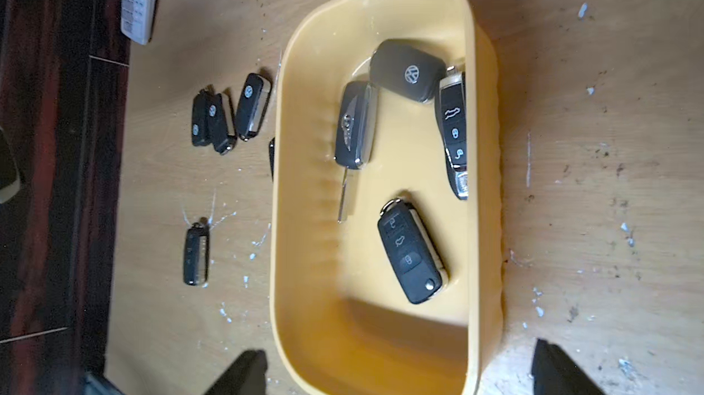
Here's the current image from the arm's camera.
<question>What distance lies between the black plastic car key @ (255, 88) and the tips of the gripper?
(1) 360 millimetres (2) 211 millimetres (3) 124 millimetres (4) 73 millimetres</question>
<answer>(1)</answer>
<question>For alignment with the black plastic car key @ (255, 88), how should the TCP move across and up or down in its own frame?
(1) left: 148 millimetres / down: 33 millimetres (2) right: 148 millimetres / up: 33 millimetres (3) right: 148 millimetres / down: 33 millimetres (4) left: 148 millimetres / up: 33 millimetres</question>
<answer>(1)</answer>
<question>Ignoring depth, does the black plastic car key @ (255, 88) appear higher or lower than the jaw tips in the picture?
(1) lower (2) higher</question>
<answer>(2)</answer>
